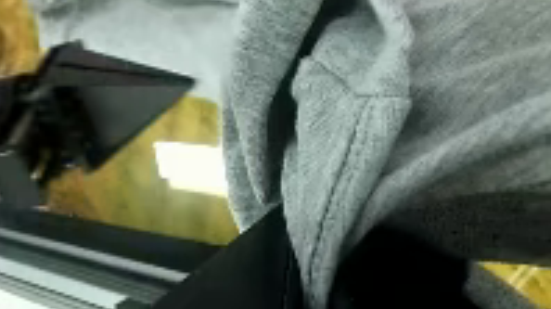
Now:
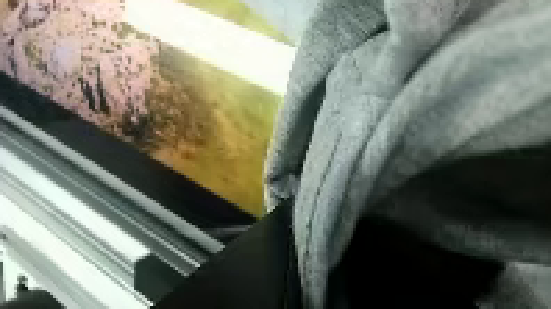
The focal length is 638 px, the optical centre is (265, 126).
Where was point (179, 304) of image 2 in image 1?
on the gripper
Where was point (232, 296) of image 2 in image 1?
on the gripper
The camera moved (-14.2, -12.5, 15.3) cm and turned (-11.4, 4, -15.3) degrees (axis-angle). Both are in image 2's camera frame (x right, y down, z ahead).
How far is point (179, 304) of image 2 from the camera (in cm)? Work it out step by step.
In image 1: it moves with the camera, so can't triangulate
Depth by eye: about 10.9 cm
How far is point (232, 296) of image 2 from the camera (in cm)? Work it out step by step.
In image 1: it moves with the camera, so can't triangulate
Depth by eye: about 11.2 cm
